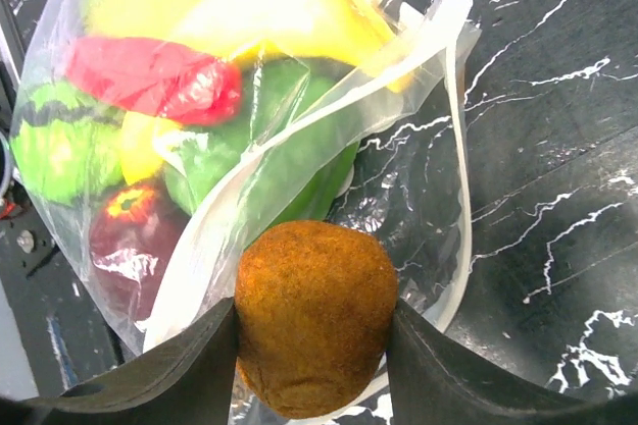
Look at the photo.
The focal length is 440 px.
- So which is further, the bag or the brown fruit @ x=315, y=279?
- The bag
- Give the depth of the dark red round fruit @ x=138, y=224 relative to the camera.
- Roughly 20.6 cm
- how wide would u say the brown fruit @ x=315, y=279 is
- Roughly 4.5 cm
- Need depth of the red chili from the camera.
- Roughly 18.2 cm
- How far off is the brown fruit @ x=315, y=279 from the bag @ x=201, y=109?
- Roughly 9.3 cm
